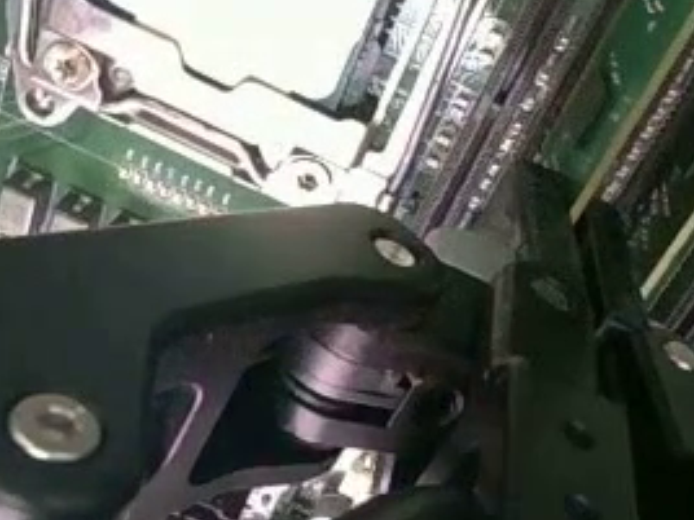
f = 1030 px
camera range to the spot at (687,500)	10.2 cm
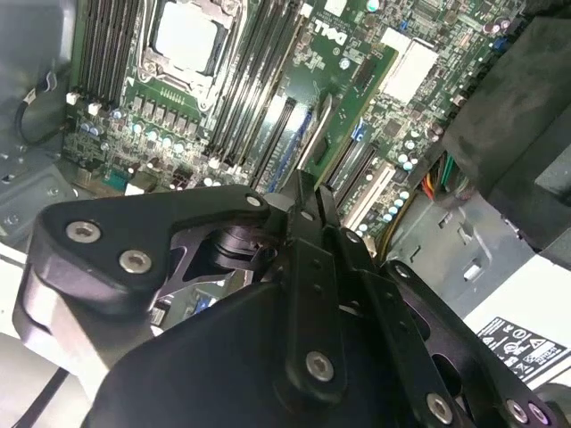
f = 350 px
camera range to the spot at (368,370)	7.8 cm
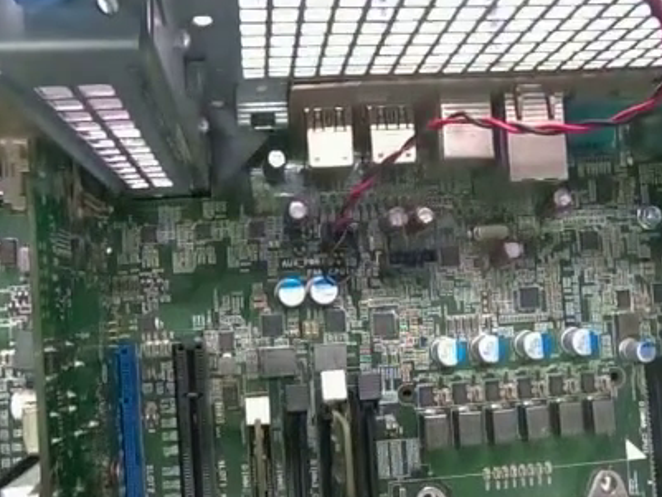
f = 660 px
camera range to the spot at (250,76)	15.9 cm
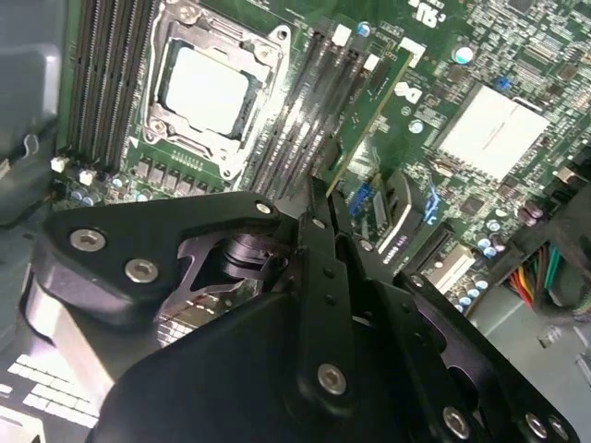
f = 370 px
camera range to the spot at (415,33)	19.3 cm
